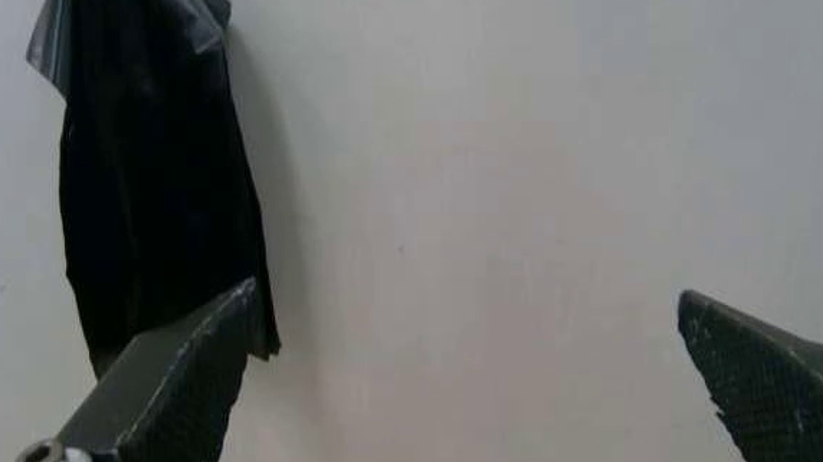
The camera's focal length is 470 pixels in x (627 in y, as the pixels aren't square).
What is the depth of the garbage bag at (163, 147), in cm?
43.9
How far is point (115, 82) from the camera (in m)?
0.430
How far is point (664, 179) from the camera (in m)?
0.473
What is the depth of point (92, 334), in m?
0.479
